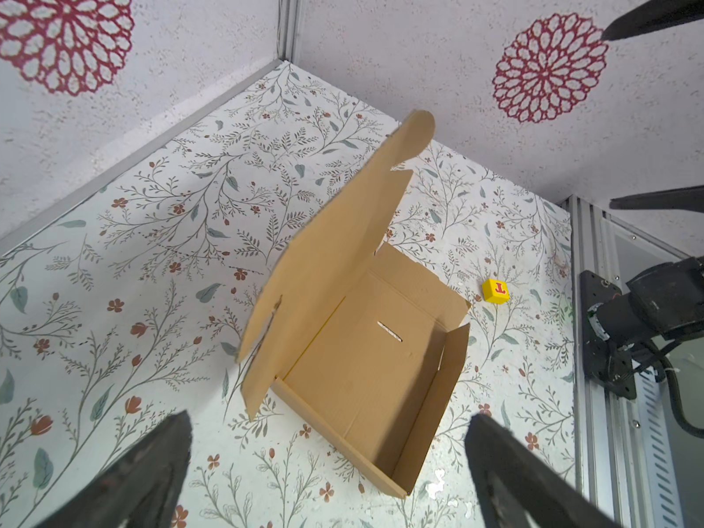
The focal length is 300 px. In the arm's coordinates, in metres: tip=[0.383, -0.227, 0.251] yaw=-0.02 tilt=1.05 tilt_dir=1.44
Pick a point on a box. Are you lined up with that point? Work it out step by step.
Box: at (363, 349)
Going straight down, the gripper lands at: (286, 454)
Gap right in the image ≈ 0.085 m
Gap up in the image ≈ 0.106 m
Image right, in the arm's axes = (cos(yaw), sin(yaw)) = (cos(-0.02), sin(-0.02)) = (1.000, -0.020)
Image up, in the arm's axes = (-sin(yaw), cos(yaw)) = (0.020, 1.000)
Move = gap right · image right + gap up · image up = 0.085 · (1.000, -0.020) + 0.106 · (0.020, 1.000) = (0.087, 0.104) m
Target = tip + move = (0.383, -0.227) + (0.087, 0.104) = (0.470, -0.123) m
Distance to move = √(0.087² + 0.104²) = 0.136 m
Lined up (within 0.02 m)? 0.136 ≥ 0.02, so no
